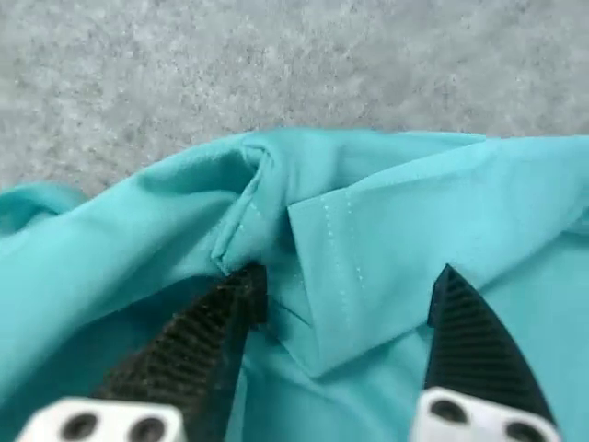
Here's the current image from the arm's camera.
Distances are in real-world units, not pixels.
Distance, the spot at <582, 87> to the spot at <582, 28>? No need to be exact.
23 millimetres

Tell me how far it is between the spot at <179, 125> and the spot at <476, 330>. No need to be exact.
118 millimetres

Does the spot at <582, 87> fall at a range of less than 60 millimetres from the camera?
No

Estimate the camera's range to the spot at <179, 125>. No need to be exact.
155 millimetres

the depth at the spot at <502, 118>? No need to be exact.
147 millimetres

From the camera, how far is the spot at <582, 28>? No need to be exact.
149 millimetres

